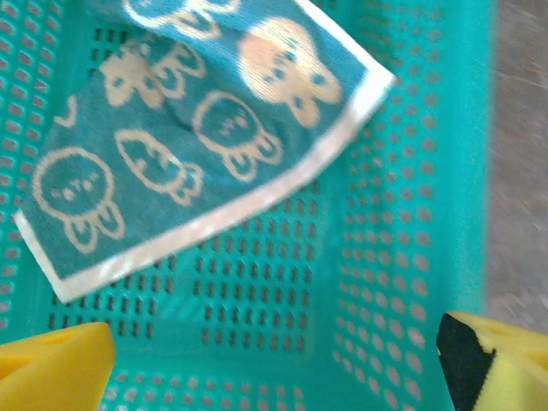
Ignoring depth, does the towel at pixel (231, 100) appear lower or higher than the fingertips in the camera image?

Higher.

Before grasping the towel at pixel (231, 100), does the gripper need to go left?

Yes.

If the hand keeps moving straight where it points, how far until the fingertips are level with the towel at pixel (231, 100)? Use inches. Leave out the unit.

6

